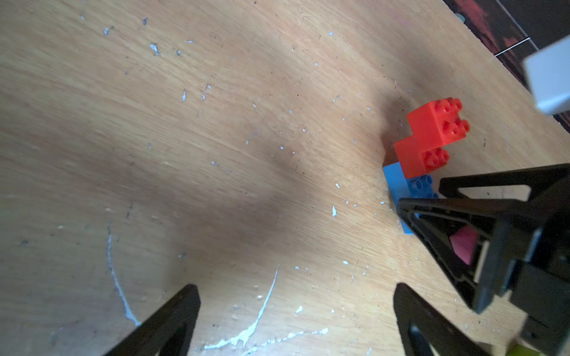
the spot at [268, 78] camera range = 16 cm
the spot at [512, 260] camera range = 11 cm
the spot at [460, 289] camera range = 13 cm
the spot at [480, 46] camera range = 33 cm
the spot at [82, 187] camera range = 11 cm
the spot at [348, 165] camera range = 18 cm
